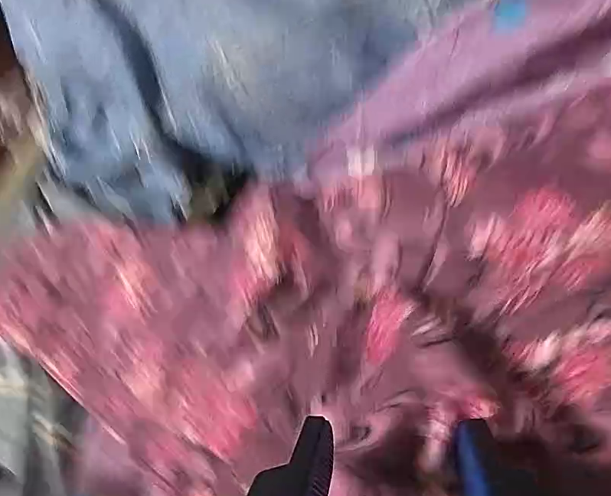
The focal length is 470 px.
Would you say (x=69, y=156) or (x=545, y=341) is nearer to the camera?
(x=545, y=341)

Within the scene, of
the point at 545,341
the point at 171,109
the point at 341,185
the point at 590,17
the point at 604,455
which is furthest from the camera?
the point at 171,109

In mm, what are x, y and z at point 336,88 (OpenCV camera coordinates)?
(18, -110, 309)

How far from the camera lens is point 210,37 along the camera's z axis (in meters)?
0.33

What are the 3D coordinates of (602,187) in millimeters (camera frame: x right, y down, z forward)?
(114, -27, 155)

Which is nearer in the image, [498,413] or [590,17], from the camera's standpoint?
[498,413]

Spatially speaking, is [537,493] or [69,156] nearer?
[537,493]

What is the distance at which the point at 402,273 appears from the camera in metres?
0.19

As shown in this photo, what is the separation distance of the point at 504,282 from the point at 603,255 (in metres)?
0.04

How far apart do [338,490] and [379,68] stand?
0.25 m

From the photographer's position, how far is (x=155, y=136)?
0.40 metres

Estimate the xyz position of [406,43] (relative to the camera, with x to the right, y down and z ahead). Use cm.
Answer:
(5.7, -12.7, 26.2)

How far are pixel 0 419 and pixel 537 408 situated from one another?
0.45m

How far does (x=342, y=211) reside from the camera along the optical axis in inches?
9.88

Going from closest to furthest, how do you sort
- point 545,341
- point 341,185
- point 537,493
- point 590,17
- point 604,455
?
point 537,493
point 604,455
point 545,341
point 590,17
point 341,185

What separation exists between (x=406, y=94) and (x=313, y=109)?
0.08 m

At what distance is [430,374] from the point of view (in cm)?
14.5

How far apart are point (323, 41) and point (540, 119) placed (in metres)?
0.16

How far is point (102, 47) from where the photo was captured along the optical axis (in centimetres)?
36.5

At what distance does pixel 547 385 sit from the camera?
126 mm

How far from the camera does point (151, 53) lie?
0.36 meters

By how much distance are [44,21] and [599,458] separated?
20.91 inches

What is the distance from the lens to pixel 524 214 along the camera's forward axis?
0.570 ft
